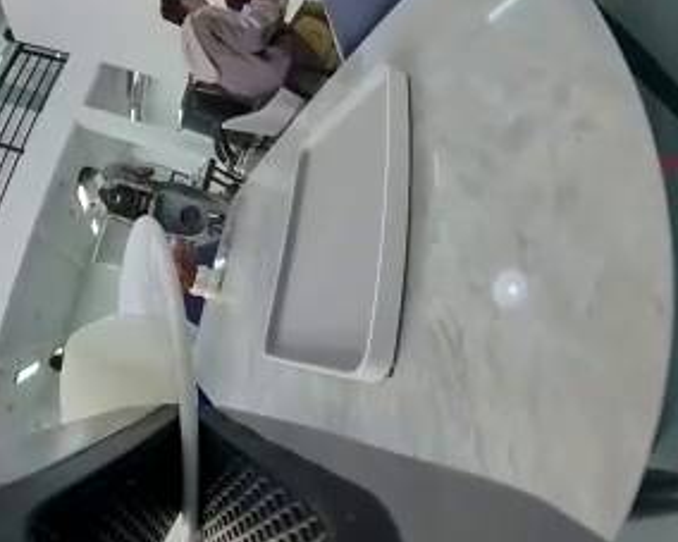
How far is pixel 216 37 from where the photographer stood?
1278 mm

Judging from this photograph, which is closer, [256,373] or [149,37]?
[256,373]

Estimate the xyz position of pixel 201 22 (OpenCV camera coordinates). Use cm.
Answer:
(-50.5, -106.2, 124.9)

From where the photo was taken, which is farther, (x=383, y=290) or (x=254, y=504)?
(x=383, y=290)

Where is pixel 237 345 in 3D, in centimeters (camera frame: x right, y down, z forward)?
(-21.1, 16.5, 76.5)

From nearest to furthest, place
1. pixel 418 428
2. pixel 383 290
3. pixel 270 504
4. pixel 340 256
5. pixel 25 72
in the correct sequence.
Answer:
pixel 270 504 < pixel 418 428 < pixel 383 290 < pixel 340 256 < pixel 25 72

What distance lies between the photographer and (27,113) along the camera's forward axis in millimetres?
2951

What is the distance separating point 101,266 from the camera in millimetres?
4763

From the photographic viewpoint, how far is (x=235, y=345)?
77.2 cm

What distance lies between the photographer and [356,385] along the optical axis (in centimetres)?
39.7

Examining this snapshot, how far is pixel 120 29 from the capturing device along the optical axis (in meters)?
2.87

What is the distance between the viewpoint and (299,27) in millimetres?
1512

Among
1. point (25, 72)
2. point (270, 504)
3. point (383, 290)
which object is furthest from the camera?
point (25, 72)

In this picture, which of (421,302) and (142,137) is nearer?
(421,302)

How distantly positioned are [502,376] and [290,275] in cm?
38.5

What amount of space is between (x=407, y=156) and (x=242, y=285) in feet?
1.83

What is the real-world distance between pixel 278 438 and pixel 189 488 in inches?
1.35

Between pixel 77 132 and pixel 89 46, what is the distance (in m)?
1.10

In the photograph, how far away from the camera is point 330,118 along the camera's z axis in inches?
23.26

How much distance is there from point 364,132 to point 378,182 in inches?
4.05

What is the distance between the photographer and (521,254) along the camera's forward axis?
11.00 inches

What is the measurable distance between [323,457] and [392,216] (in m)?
0.33

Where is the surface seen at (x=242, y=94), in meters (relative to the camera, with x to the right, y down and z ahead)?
(-0.413, -0.842, 1.559)
